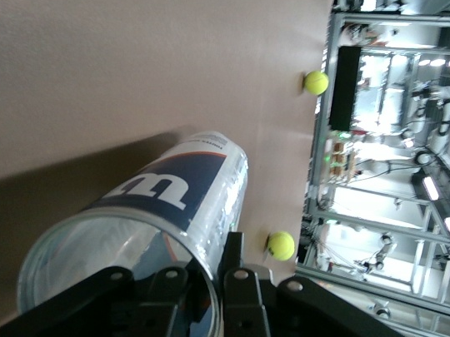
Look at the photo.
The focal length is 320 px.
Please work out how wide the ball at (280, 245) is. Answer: 6.5 cm
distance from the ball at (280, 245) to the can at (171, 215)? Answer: 67.0 cm
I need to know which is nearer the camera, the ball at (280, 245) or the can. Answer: The can
